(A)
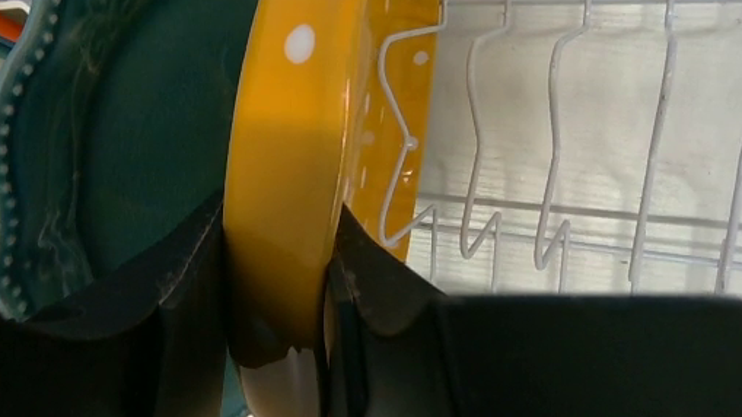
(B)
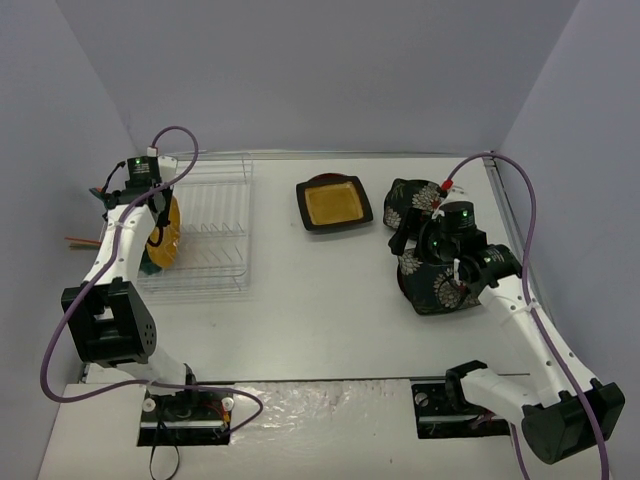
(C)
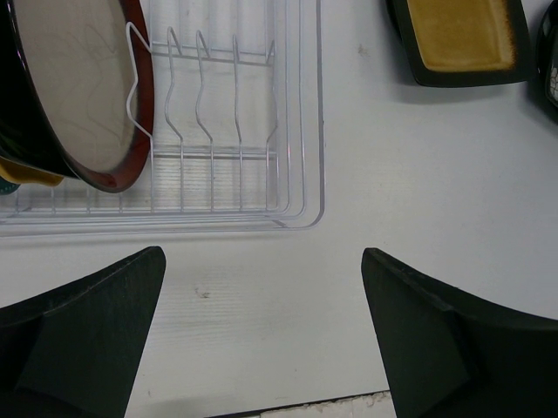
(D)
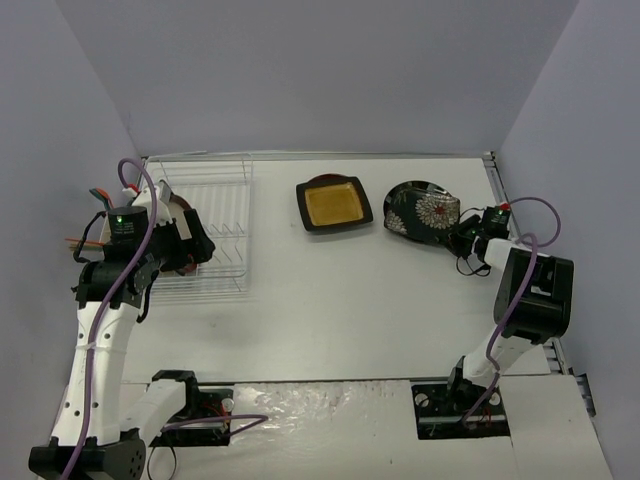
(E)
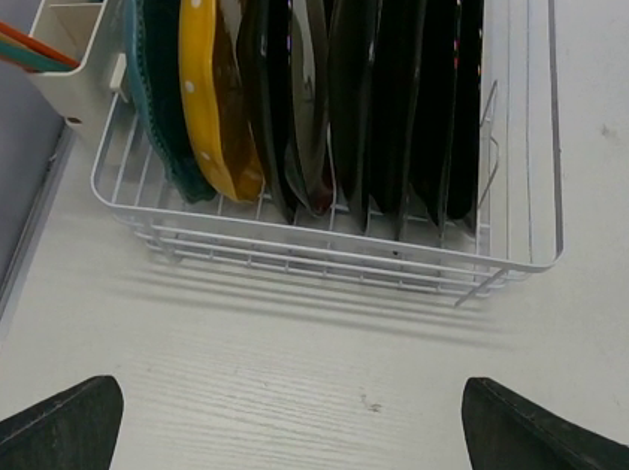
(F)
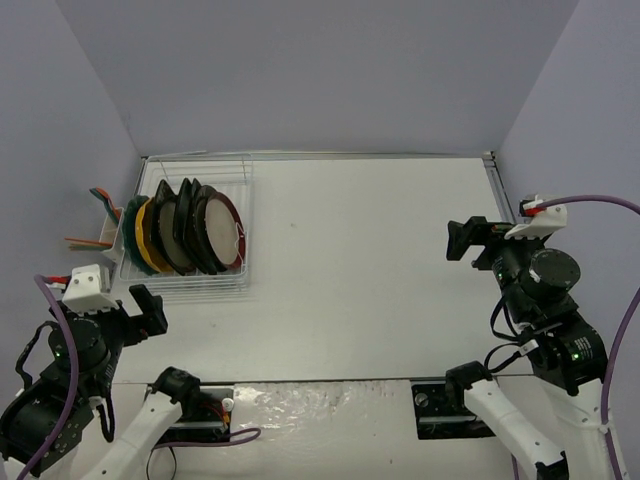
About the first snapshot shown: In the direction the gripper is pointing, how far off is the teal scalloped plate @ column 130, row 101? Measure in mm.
31 mm
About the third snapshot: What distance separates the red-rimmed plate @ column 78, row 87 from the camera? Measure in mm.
236 mm
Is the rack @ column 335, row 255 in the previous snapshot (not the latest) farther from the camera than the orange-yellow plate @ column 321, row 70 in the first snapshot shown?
yes
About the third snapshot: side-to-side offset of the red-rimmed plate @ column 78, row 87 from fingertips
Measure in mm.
left by 133 mm
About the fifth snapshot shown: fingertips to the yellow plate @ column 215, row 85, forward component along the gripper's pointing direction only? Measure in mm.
229 mm
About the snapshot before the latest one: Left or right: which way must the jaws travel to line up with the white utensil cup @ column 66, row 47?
left
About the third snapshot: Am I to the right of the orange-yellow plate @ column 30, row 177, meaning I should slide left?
yes
